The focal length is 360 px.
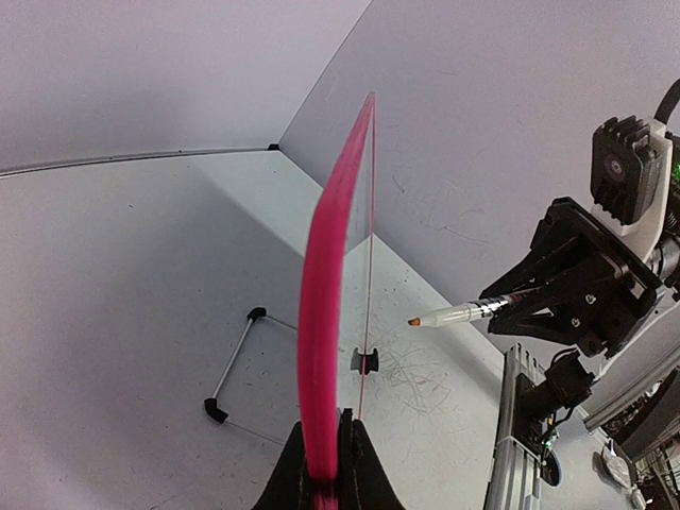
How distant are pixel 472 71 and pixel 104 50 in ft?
2.157

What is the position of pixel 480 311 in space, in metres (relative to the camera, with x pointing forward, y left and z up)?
(0.175, -0.078, -0.033)

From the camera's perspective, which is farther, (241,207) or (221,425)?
(241,207)

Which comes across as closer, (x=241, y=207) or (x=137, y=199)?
(x=137, y=199)

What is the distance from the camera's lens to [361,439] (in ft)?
0.257

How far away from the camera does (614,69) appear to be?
49.7cm

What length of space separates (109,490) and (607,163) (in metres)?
0.376

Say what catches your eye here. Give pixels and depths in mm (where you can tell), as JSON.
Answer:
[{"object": "marker", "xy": [457, 313], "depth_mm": 171}, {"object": "wire stand", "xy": [232, 359]}]

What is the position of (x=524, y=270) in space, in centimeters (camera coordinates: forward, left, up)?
(19.2, -11.4, -1.3)

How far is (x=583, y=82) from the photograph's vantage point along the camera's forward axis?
53.7cm

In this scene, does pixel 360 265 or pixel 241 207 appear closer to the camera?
pixel 241 207

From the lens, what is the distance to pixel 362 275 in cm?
62.5

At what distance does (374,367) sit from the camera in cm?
45.9

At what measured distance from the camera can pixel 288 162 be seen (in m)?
0.815

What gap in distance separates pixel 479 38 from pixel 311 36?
347mm

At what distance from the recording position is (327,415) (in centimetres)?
6.0

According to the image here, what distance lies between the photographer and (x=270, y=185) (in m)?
0.678

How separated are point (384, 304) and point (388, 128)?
392 millimetres
